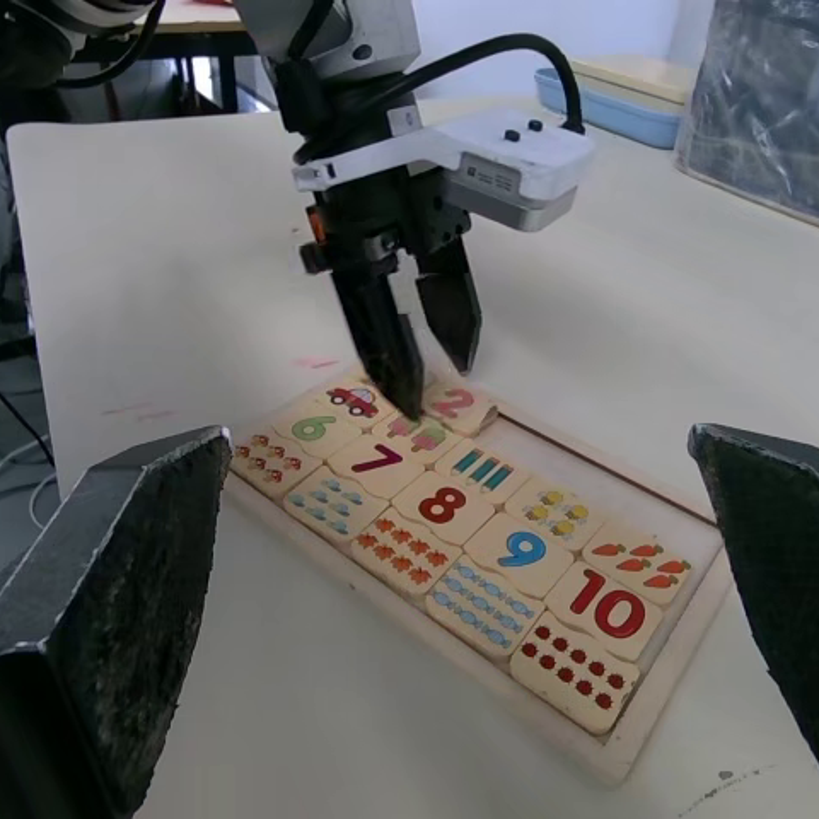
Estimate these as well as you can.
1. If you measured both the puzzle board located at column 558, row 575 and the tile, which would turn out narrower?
The tile
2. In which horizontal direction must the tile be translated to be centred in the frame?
Left
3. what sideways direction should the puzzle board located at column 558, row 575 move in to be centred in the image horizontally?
Left
